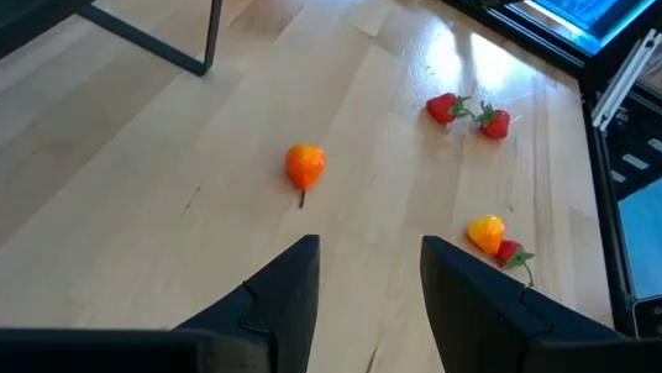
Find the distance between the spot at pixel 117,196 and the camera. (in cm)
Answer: 27 cm
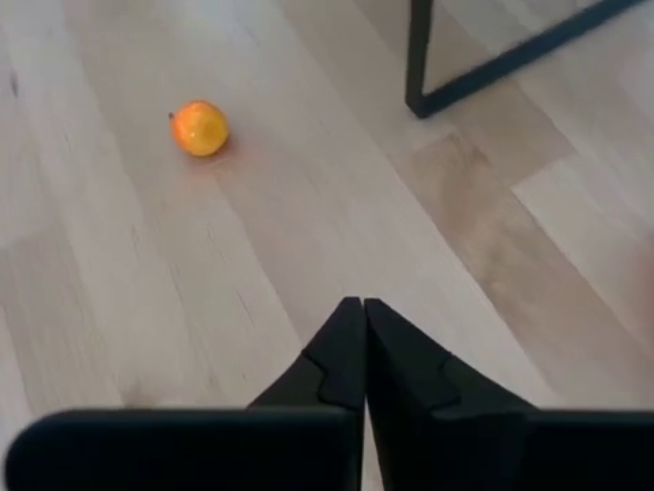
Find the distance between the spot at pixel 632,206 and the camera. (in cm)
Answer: 24 cm
